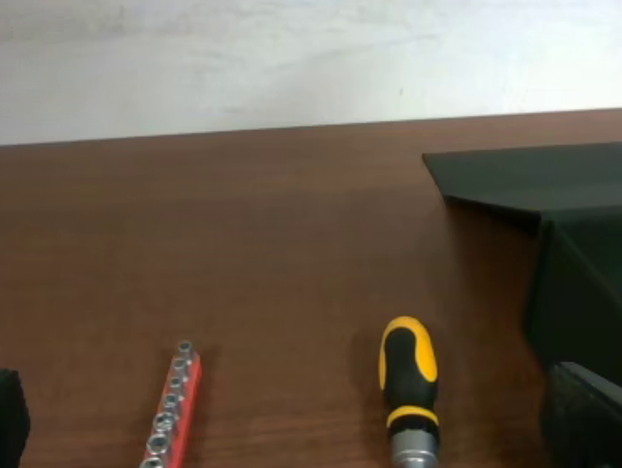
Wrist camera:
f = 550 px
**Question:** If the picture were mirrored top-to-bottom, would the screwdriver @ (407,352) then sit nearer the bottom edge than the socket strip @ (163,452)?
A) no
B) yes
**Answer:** B

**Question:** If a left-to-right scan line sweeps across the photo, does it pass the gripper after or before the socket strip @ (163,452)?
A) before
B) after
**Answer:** B

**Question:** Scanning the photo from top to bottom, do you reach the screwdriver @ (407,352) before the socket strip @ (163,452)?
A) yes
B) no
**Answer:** A

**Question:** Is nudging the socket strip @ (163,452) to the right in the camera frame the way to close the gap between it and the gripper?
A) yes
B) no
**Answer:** A

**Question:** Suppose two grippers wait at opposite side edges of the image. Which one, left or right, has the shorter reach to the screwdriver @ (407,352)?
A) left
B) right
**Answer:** B

